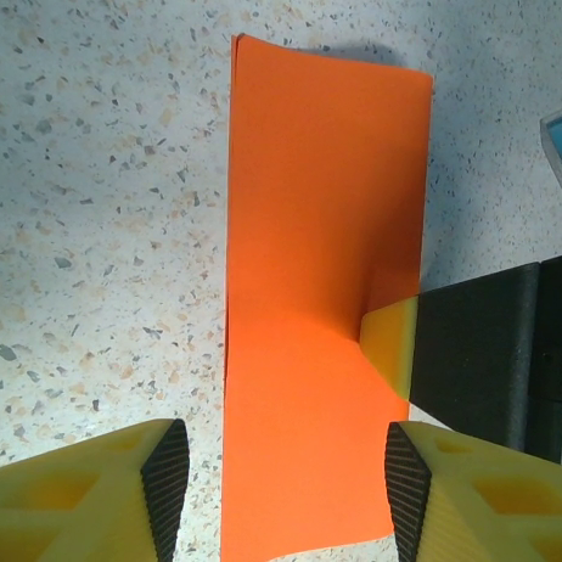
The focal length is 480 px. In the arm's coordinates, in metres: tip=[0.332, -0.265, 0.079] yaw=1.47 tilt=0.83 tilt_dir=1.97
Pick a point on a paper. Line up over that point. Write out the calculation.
Paper: pixel (316, 284)
Going straight down, the gripper lands at: (131, 365)
Error right in the image ≈ 0.075 m
Error up in the image ≈ 0.018 m
Image right, in the arm's axes = (cos(yaw), sin(yaw)) = (cos(1.47), sin(1.47)) = (0.101, 0.995)
Image up, in the arm's axes = (-sin(yaw), cos(yaw)) = (-0.995, 0.101)
Move = error right × image right + error up × image up = 0.075 × (0.101, 0.995) + 0.018 × (-0.995, 0.101) = (-0.010, 0.076) m
Target = tip + move = (0.332, -0.265) + (-0.010, 0.076) = (0.322, -0.189) m
Length of the move = √((-0.010)² + 0.076²) = 0.077 m
Lined up to begin with (within 0.02 m)? 0.077 ≥ 0.02, so no
